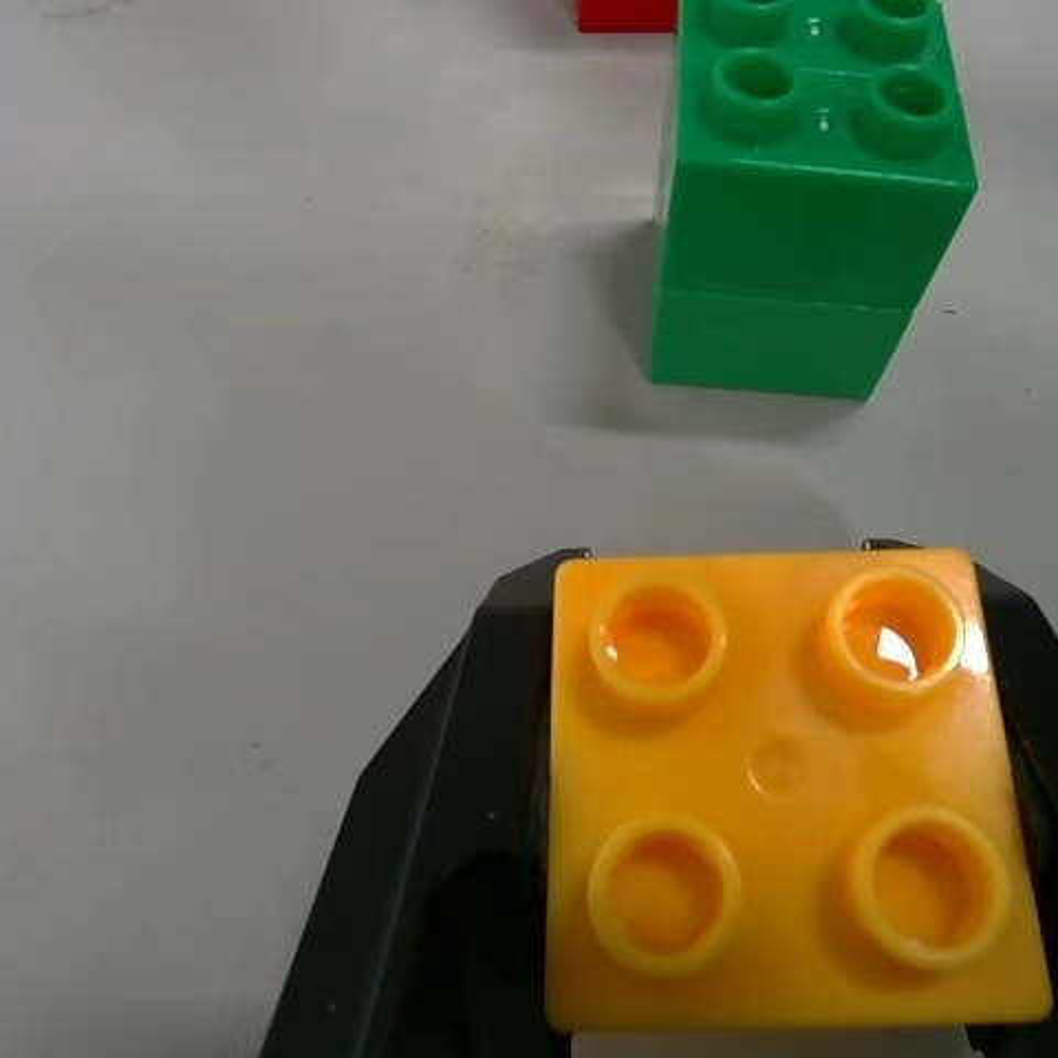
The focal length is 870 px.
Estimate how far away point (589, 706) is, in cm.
6.6
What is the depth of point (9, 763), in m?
0.089
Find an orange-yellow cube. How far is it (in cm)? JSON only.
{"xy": [787, 849], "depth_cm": 6.1}
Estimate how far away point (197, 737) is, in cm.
9.1
